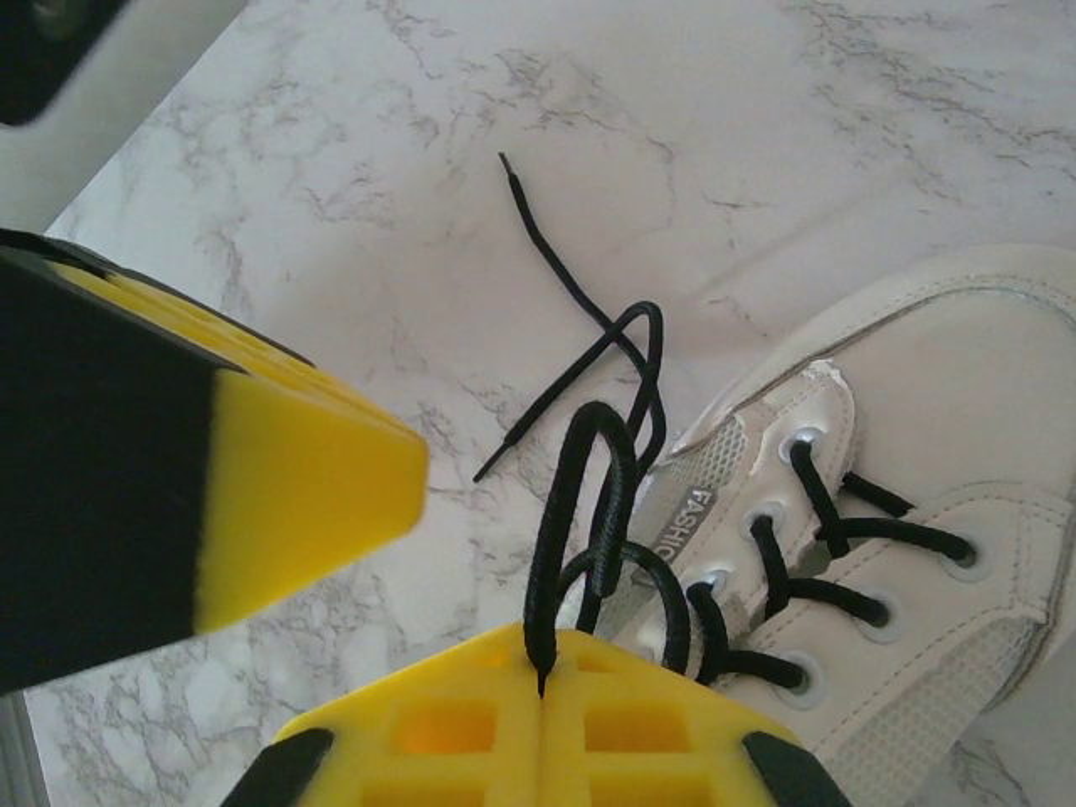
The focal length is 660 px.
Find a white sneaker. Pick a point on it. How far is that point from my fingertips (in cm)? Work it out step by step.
Where the fingertips would meet: pixel (541, 664), depth ≈ 9.3 cm
White sneaker: pixel (932, 385), depth ≈ 18.1 cm
Ahead = object depth - fingertip depth = 18.1 - 9.3 = 8.8 cm
Right of the fingertips ≈ 10.8 cm
Down from the fingertips ≈ -4.2 cm
Straight-line distance = sqrt(ahead^2 + right^2 + down^2) = sqrt(8.8^2 + 10.8^2 + (-4.2)^2) = 14.6 cm
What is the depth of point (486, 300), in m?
0.267
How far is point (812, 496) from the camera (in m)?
0.163
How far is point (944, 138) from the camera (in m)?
0.209
